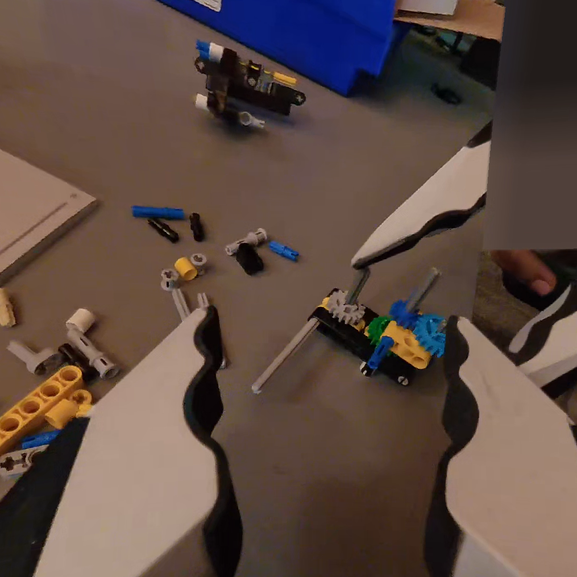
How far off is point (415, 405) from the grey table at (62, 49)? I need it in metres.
roughly 0.305 m
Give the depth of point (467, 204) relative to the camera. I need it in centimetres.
About 17.8 cm.
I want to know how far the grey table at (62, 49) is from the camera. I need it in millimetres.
Roughly 329 mm.
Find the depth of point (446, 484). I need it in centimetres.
I'd estimate 7.1 cm.
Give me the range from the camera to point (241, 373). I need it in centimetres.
Looks like 19.7 cm.
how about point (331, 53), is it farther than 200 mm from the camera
Yes.
